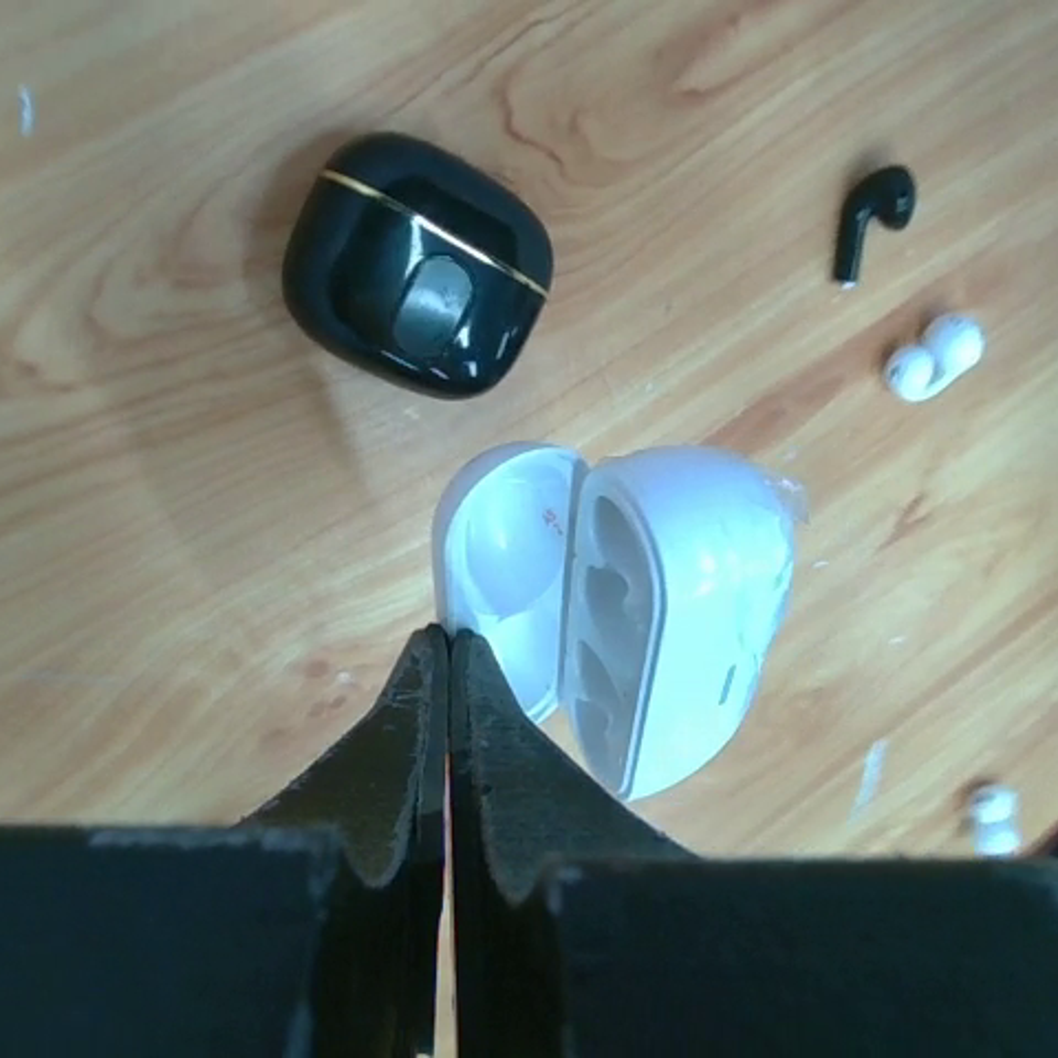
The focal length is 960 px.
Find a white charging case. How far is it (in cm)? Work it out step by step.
Location: (613, 563)
Edge pixels: (439, 617), (776, 626)
Apparent span = √((776 - 439)² + (626 - 617)²) = 337 px
Actual span ≈ 4.7 cm
Distance from the camera = focal length × actual span / apparent span = 960 × 4.7 / 337 = 13.4 cm
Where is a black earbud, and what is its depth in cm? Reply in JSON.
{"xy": [878, 199], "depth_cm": 24.4}
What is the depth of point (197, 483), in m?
0.200
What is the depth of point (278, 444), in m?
0.204
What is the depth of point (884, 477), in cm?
29.2
